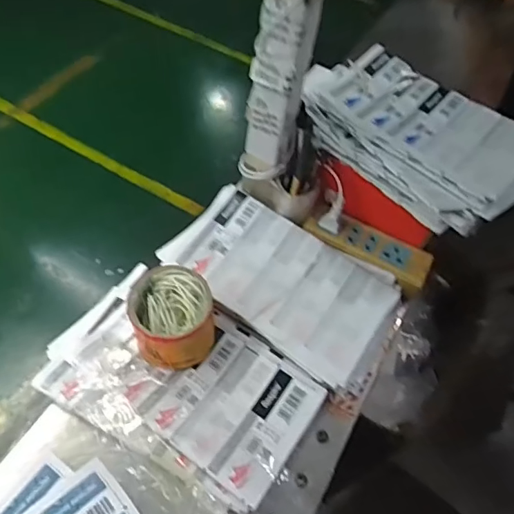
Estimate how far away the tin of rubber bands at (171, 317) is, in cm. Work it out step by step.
Edge pixels: (171, 264), (171, 370)
Physical size ≈ 10.8 cm
Apparent size = 370 - 264 = 106 px
Focal length ≈ 480 px
Depth = focal length × physical size / apparent size = 480 × 10.8 / 106 = 48.9 cm
